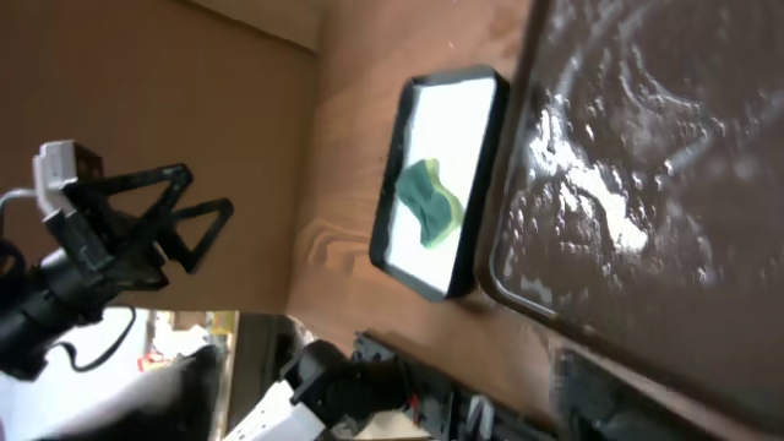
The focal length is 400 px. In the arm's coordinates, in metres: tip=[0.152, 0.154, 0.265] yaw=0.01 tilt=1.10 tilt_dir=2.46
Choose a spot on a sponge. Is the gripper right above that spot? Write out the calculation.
Sponge: pixel (428, 202)
Spot straight below the gripper: (763, 323)
Offset right in the image ≈ -0.297 m
Offset up in the image ≈ 0.128 m
Image right, in the arm's axes = (cos(yaw), sin(yaw)) = (cos(0.01), sin(0.01)) = (1.000, 0.010)
Image up, in the arm's axes = (-sin(yaw), cos(yaw)) = (-0.010, 1.000)
Move = offset right · image right + offset up · image up = -0.297 · (1.000, 0.010) + 0.128 · (-0.010, 1.000) = (-0.298, 0.125) m
Target = tip + move = (0.152, 0.154) + (-0.298, 0.125) = (-0.146, 0.279) m
Distance to move = √((-0.298)² + 0.125²) = 0.323 m
Lined up (within 0.02 m)? 0.323 ≥ 0.02, so no
